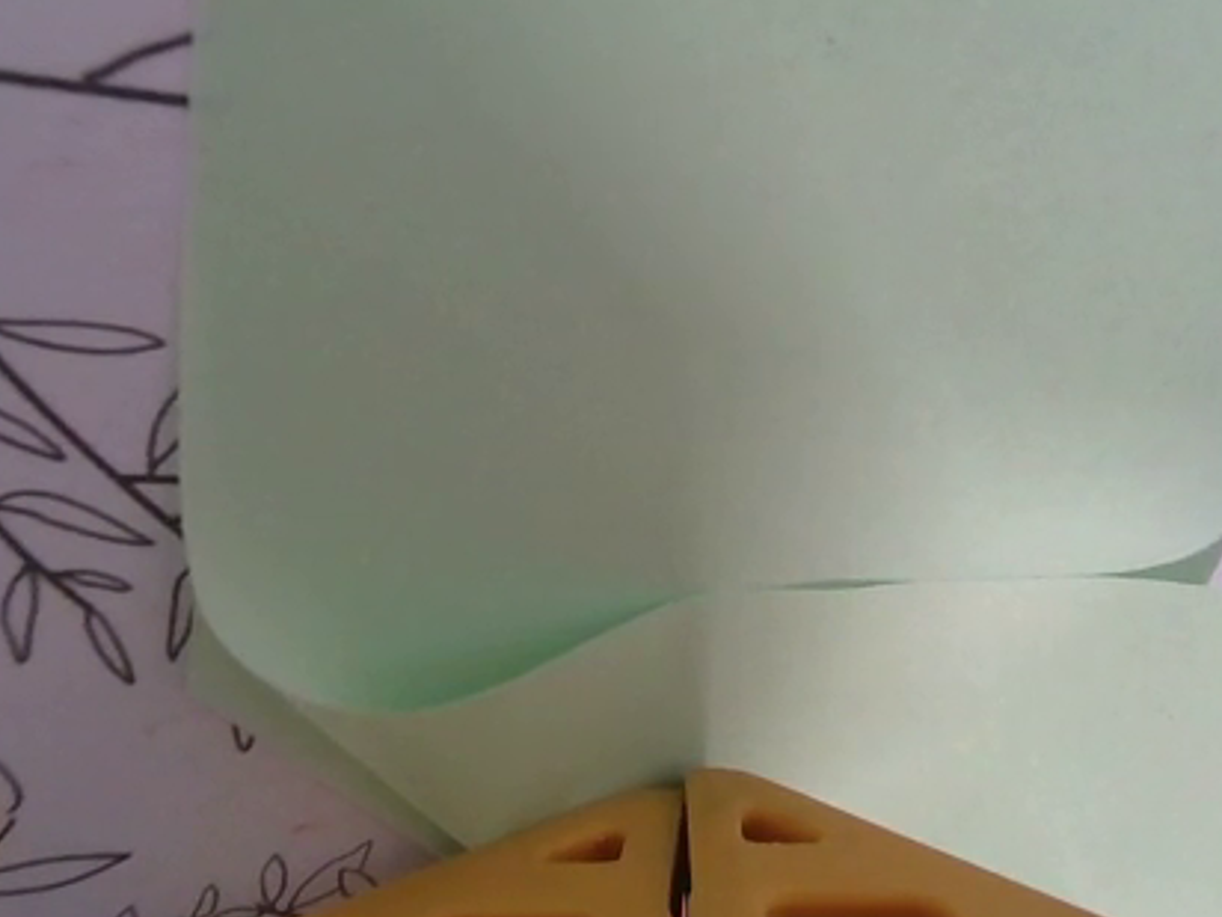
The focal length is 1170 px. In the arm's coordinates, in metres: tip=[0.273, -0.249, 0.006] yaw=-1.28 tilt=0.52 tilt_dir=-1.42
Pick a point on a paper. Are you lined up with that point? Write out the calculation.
Paper: at (846, 191)
Where the gripper would land: (674, 827)
Error right in the picture: about 0.011 m
Error up in the picture: about 0.052 m
Picture right, in the arm's axes = (cos(yaw), sin(yaw)) = (cos(-1.28), sin(-1.28)) = (0.287, -0.958)
Picture up, in the arm's axes = (-sin(yaw), cos(yaw)) = (0.958, 0.287)
Move = error right * picture right + error up * picture up = 0.011 * (0.287, -0.958) + 0.052 * (0.958, 0.287) = (0.053, 0.004) m
New position = tip + move = (0.273, -0.249) + (0.053, 0.004) = (0.326, -0.245) m
Distance to move = sqrt(0.053^2 + 0.004^2) = 0.053 m
Lined up (within 0.02 m)? 0.053 >= 0.02, so no
